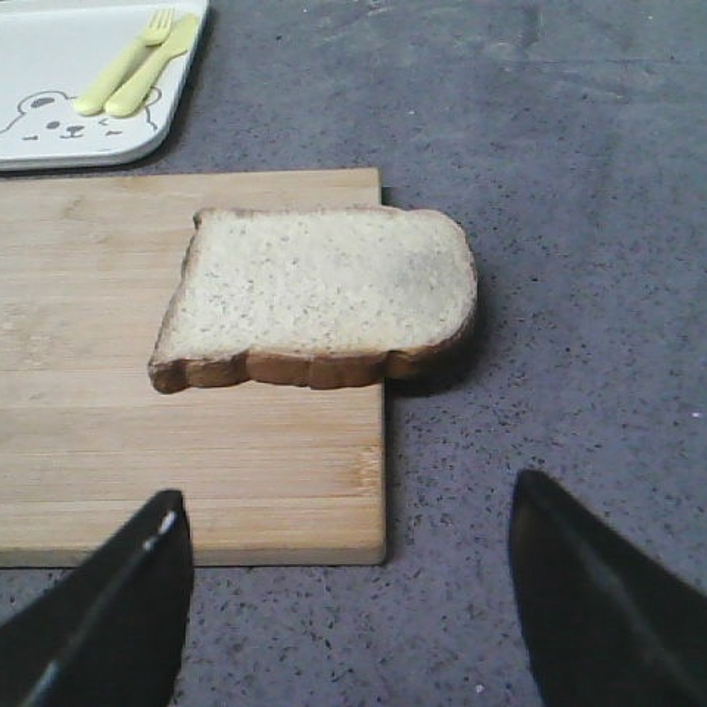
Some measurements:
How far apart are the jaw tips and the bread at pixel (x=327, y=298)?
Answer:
approximately 8.3 in
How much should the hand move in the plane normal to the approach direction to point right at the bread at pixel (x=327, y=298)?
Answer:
0.4 in left, 1.0 in down
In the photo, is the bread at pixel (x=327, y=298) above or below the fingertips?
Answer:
above
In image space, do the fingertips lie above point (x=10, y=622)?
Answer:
yes
